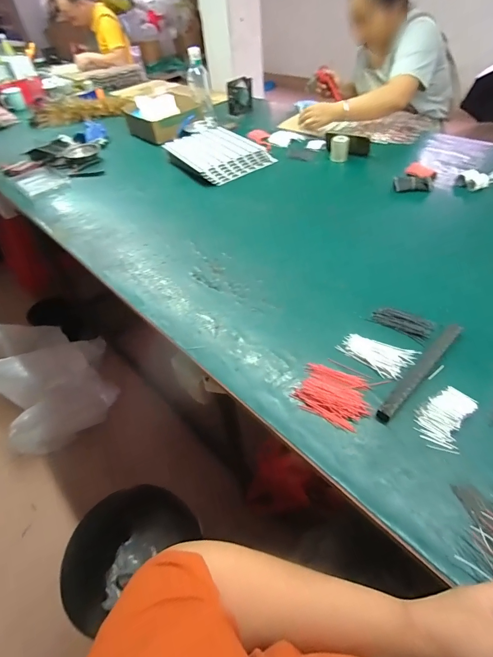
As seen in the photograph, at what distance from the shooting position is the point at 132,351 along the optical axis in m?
1.593

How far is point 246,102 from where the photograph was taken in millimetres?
1609

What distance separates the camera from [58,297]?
1.594 m

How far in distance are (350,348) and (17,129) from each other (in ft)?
6.996

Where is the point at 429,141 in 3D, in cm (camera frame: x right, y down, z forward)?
(62.5, -63.8, 119.2)

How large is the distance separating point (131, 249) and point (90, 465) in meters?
0.910

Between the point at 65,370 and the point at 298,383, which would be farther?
the point at 65,370

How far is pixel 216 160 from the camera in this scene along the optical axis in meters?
1.114

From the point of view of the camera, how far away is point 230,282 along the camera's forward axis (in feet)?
2.520

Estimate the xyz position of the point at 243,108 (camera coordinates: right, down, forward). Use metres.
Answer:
(-0.014, -1.023, 1.622)

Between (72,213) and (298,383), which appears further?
(72,213)

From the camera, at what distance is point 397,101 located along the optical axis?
124.0 cm

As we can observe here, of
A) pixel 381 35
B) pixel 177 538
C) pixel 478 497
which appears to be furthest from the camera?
pixel 381 35

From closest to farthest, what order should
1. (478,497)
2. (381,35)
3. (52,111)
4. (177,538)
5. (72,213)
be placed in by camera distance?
(478,497) < (177,538) < (72,213) < (381,35) < (52,111)

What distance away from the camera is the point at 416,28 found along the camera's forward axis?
122.4 centimetres

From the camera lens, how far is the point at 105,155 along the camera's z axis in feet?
4.467

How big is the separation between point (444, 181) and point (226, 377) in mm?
875

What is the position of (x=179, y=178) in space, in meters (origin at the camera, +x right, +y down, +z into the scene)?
(-0.229, -0.508, 1.177)

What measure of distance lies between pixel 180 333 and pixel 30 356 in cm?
104.2

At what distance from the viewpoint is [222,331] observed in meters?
0.664

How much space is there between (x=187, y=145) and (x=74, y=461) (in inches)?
48.91

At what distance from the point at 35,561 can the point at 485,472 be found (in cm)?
137.0

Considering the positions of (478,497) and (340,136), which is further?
(340,136)
